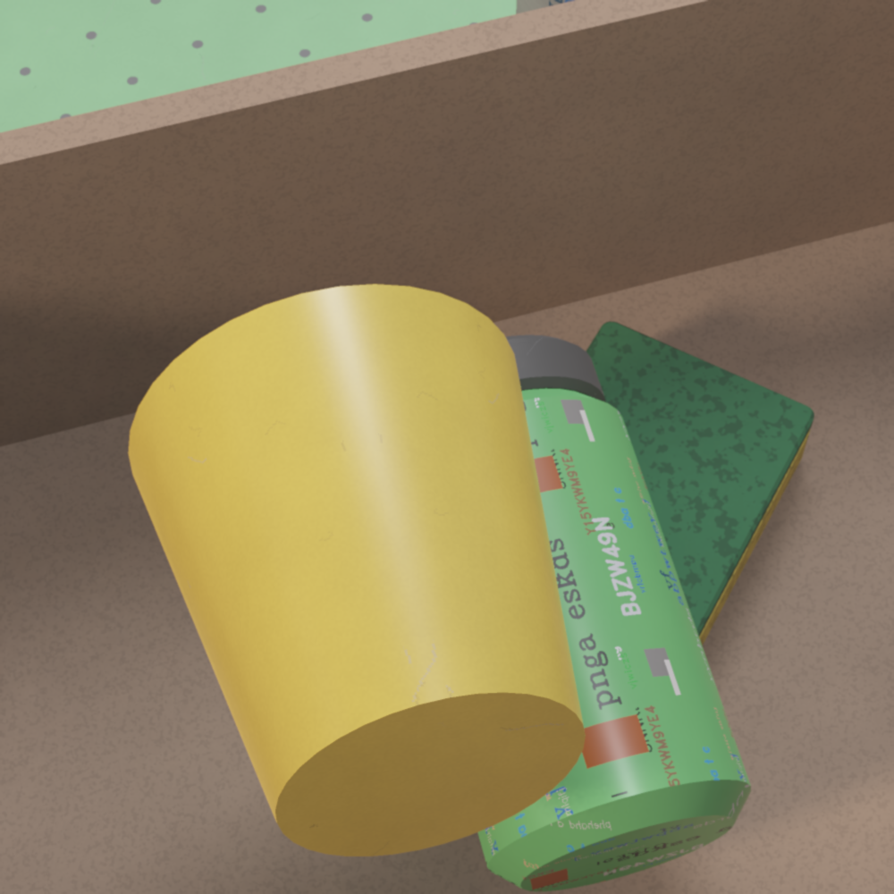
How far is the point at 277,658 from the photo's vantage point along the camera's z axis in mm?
325

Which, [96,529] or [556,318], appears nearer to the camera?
[96,529]

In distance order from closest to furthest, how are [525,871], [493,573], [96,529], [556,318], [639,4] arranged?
[493,573]
[525,871]
[639,4]
[96,529]
[556,318]

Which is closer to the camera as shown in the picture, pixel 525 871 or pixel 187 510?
pixel 187 510

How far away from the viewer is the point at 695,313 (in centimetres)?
53.7

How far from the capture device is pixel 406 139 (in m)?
0.455

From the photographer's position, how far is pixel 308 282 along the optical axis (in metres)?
0.494

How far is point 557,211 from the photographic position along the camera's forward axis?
0.499 meters

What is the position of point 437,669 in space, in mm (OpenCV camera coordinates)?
(-2, 39, 315)

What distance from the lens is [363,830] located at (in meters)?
0.346

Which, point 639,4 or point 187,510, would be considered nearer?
point 187,510

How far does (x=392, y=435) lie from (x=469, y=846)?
0.515ft

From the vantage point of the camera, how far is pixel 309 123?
1.442 feet

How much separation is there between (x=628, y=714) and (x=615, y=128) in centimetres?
16.8

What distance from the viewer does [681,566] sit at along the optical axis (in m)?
0.467

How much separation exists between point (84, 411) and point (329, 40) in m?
0.166

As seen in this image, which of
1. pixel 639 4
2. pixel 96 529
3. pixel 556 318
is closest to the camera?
pixel 639 4

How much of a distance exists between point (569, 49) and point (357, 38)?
17.2 centimetres

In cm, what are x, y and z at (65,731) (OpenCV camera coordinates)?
(-10.1, 7.5, 47.2)

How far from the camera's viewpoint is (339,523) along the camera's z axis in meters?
0.329

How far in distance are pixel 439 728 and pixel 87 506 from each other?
21.5 cm

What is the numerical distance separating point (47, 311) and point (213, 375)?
0.451ft

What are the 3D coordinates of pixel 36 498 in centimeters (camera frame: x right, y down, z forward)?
(-11.7, 1.5, 50.9)
